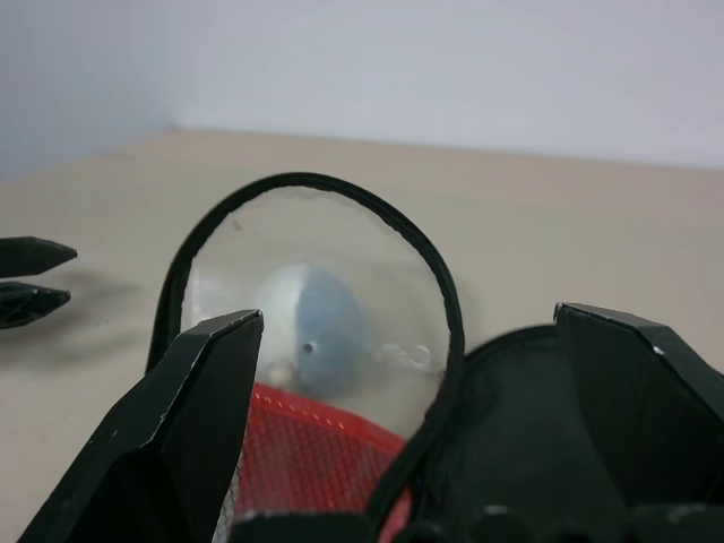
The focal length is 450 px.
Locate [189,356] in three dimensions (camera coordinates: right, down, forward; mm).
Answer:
(-26, 14, 71)

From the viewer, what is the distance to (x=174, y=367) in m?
0.069

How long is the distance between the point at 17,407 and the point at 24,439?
0.027m

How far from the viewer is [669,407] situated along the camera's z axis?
0.065 metres

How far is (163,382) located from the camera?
0.215 feet

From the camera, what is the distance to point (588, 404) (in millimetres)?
86

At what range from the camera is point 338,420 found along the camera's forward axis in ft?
0.676

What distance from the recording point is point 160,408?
0.202 feet

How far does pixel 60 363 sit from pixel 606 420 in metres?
0.312

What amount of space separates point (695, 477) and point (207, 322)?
0.270 feet

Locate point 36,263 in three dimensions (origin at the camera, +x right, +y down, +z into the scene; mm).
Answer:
(-233, -6, 322)

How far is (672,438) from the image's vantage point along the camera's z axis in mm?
65

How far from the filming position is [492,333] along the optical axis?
270 millimetres

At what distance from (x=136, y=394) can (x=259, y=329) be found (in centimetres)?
3.8

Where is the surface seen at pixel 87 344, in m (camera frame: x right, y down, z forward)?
(-0.178, 0.049, 0.294)

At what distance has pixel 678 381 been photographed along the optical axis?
0.064 metres
